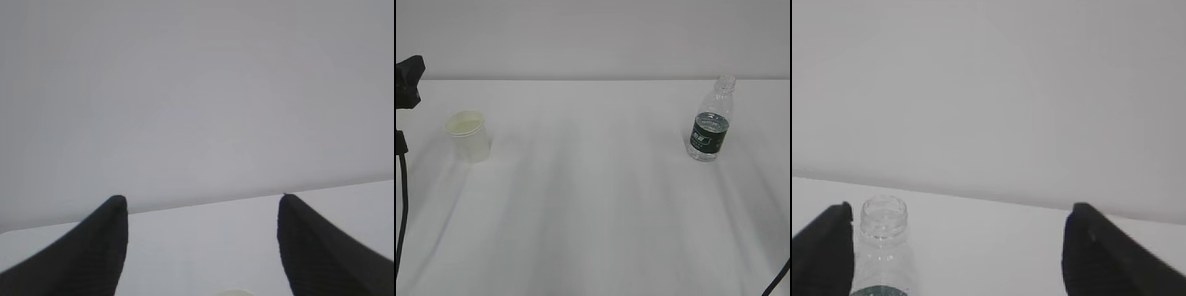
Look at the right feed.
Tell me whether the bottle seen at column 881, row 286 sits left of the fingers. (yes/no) Yes
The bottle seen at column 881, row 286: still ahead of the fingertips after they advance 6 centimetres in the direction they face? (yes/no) Yes
